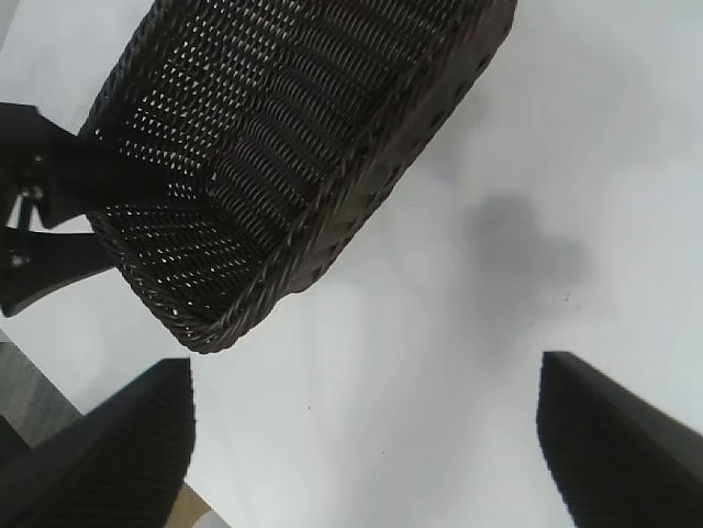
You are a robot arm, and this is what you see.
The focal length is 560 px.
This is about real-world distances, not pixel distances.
From the spot at pixel <57, 62> to the spot at pixel <520, 72> it is 43.7 centimeters.
From the spot at pixel <214, 510> to the spot at pixel <339, 274> it is 17.6 centimeters.
From the spot at pixel <438, 508> to the spot at pixel <15, 322> it is 38.9 centimeters.
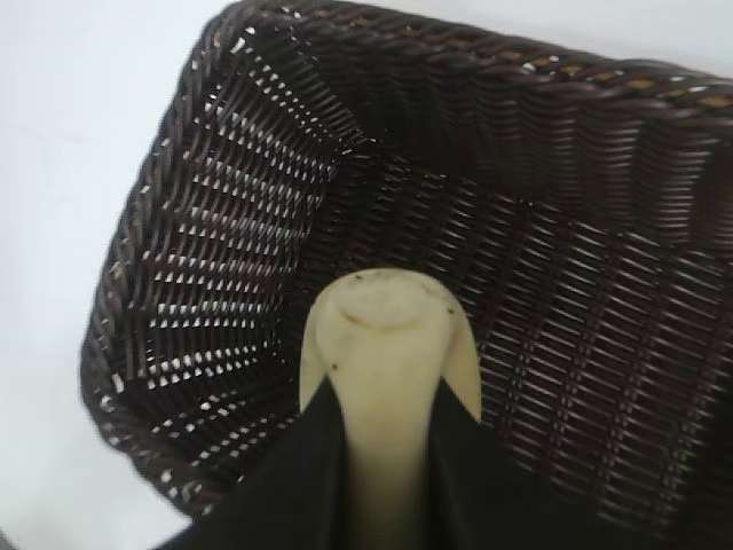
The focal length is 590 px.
From the spot at pixel <288, 319> to the spot at pixel <381, 174> it is 8.2 centimeters.
From the spot at pixel <22, 234> to the spot at pixel <255, 487> it is 32.1 centimeters.
From the spot at pixel <83, 147> to the spot at pixel <176, 64> it is 7.2 centimeters.
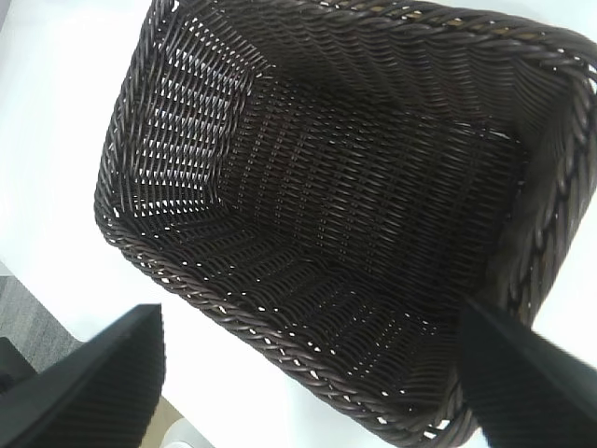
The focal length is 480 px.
From the spot at pixel <494, 429> to the spot at pixel <486, 323> it is 2.2 centimeters.
From the spot at pixel <333, 92> to the spot at pixel <437, 277> it is 14.9 centimeters.
From the spot at pixel <303, 190> to the spot at pixel <57, 308> it is 28.0 centimeters.
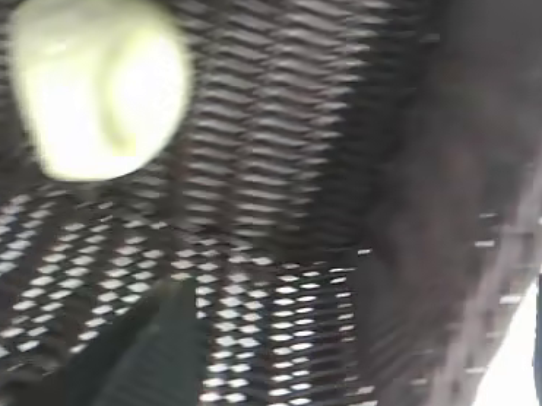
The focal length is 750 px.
From the spot at pixel <133, 381> to the spot at pixel <124, 358> it is 0.3 centimeters.
From the spot at pixel <164, 378> to the spot at pixel <142, 368> it is 0.9 centimeters.
From the spot at pixel <138, 387> to the spot at pixel <116, 343> it is 0.6 centimeters.
